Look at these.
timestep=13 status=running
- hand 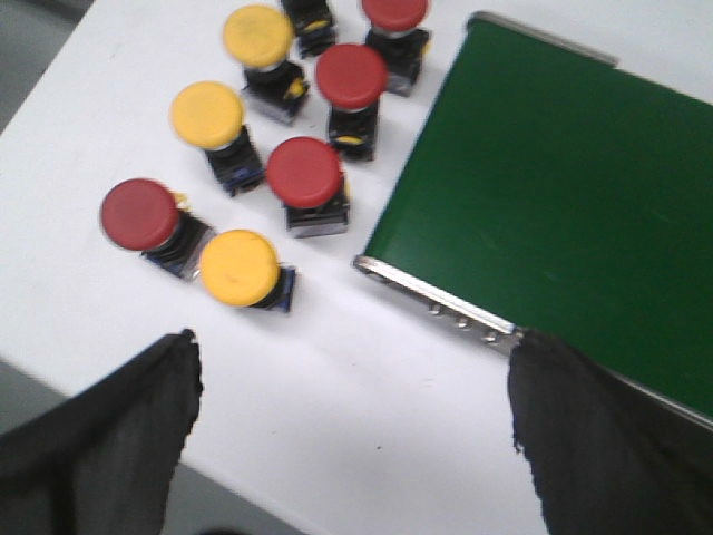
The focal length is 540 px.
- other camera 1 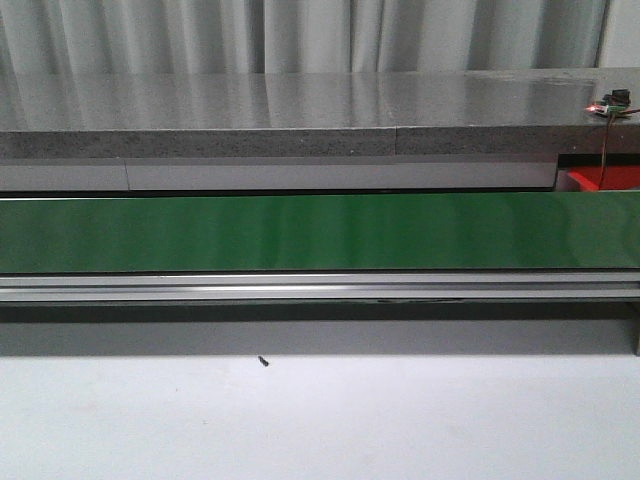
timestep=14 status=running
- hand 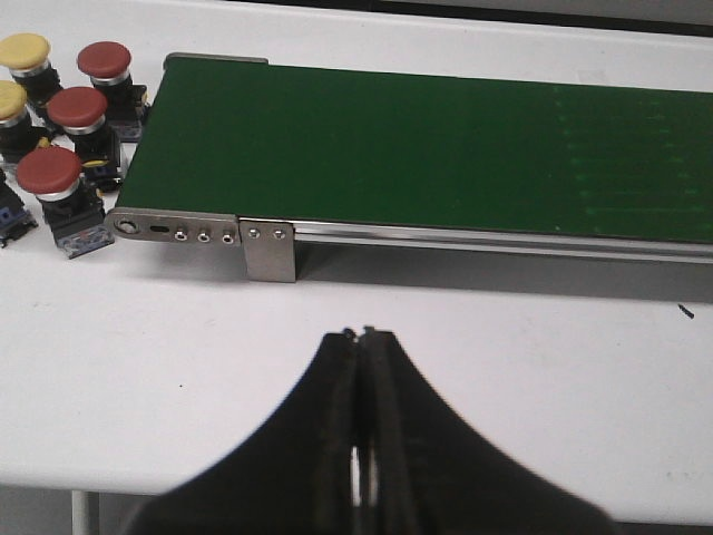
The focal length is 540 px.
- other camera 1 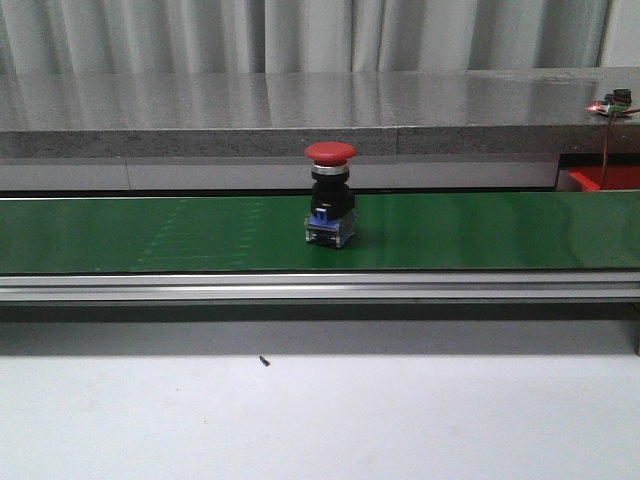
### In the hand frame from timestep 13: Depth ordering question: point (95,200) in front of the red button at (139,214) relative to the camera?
no

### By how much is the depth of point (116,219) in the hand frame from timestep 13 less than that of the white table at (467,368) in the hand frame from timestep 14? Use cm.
10 centimeters

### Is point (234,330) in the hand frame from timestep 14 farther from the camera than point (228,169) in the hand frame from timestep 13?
yes

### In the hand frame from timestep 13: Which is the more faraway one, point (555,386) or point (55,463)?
point (555,386)

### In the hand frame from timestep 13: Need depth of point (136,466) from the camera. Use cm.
about 9 centimeters

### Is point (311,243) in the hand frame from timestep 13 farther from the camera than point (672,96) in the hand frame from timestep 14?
no

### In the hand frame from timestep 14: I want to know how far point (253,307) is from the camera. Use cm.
about 38 centimeters

